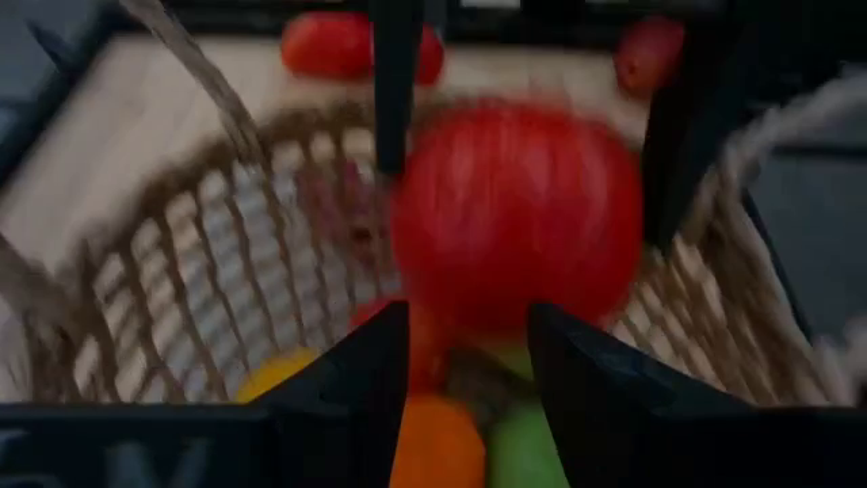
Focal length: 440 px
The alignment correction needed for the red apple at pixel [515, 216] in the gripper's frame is 1.1 centimeters right and 2.3 centimeters up.
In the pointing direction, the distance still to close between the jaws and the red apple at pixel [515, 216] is 1.8 centimeters.
